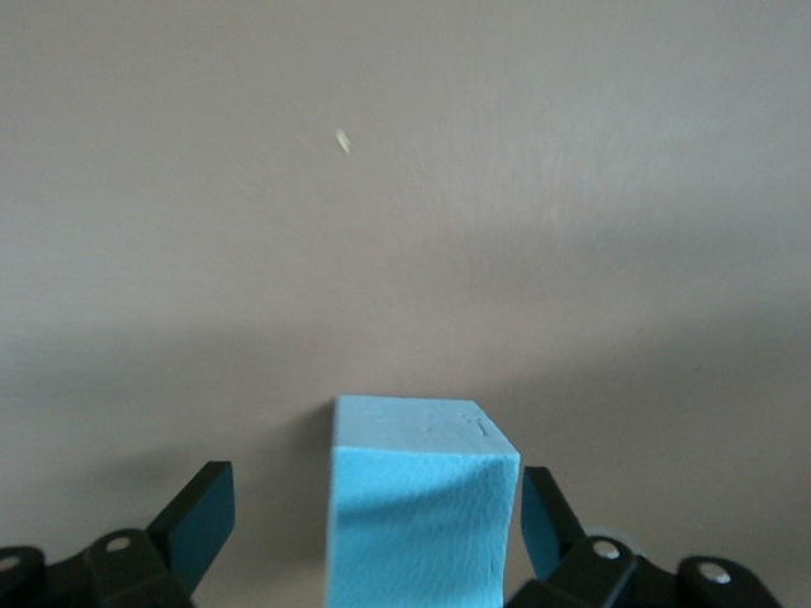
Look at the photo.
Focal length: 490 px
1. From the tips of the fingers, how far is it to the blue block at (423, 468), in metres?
It's 0.021 m.
